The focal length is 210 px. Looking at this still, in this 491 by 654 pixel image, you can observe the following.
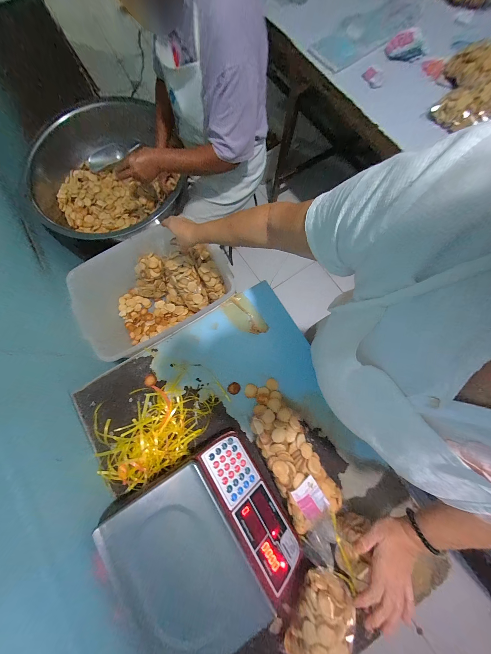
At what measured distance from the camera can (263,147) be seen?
2.551 feet

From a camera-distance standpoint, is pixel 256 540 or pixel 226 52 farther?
pixel 226 52

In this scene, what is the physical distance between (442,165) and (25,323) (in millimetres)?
882

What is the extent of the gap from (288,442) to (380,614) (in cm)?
28.1

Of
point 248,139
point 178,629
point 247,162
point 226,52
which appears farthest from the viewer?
point 247,162

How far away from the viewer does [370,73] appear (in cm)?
73.7

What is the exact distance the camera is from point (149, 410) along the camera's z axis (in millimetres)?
537

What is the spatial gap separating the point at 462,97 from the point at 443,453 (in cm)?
107.9

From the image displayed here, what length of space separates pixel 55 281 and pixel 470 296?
3.228 ft

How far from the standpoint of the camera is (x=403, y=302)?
0.201 metres

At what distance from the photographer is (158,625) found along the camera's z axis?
382 mm

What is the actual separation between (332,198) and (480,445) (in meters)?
0.287

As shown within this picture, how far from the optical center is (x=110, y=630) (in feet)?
1.243

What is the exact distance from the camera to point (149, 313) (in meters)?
0.819

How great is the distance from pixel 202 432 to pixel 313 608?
1.271 ft

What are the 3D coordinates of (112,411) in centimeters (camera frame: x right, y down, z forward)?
(-34.2, 21.9, 54.7)

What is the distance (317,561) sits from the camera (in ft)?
1.431

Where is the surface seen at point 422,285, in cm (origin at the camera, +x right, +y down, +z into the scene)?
(15.1, -3.5, 18.2)

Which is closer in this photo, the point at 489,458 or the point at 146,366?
the point at 489,458

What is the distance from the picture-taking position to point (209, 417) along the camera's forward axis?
0.538 metres

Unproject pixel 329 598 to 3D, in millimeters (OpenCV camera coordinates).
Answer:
(159, 516, 404)

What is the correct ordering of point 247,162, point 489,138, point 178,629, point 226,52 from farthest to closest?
1. point 247,162
2. point 226,52
3. point 178,629
4. point 489,138

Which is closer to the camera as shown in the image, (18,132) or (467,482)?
(467,482)
